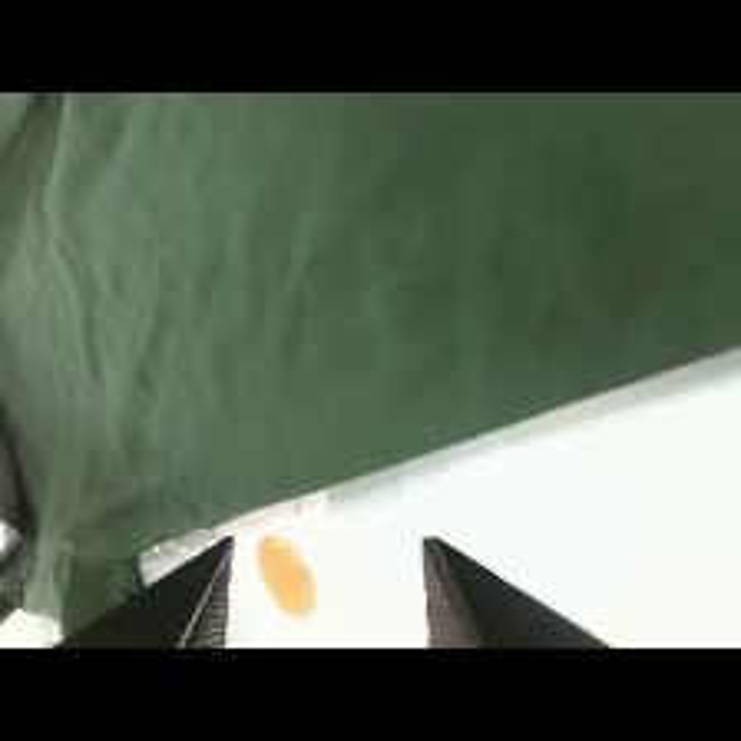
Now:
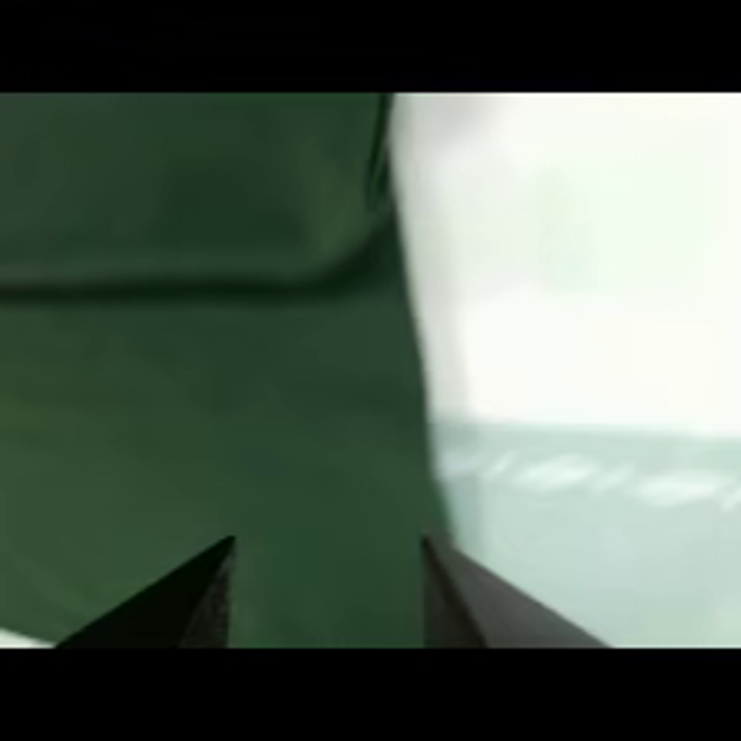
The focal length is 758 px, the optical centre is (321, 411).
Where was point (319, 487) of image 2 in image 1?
[517, 350]
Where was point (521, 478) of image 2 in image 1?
out of view
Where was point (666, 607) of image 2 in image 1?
out of view
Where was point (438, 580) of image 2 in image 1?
on the gripper
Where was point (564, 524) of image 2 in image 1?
out of view
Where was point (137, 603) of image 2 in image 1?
on the gripper
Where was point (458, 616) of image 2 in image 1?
on the gripper
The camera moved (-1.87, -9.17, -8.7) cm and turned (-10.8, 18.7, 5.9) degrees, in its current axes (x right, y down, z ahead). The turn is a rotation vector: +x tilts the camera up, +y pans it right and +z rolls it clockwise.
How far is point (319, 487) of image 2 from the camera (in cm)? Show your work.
Same point in image 1: (517, 350)
Lens distortion: small
With the camera's turn undone = (517, 350) rotated by (10.8, -18.7, -5.9) degrees = (253, 198)
Disparity in y = 198 − 487 = -289 px
Pixels from centre = 198 − 411 = -213 px
Depth = (focal length × move down − pixels from centre × move ahead) / disparity = (758 × (-9.17) − (-213) × (-8.7)) / (-289) = (-6950.86 − 1853.1) / (-289) = -8803.96 / (-289) = 30.5 cm
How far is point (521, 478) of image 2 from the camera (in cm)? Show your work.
Same point in image 1: out of view, so can't triangulate
Estimated depth ≈ 26.0 cm
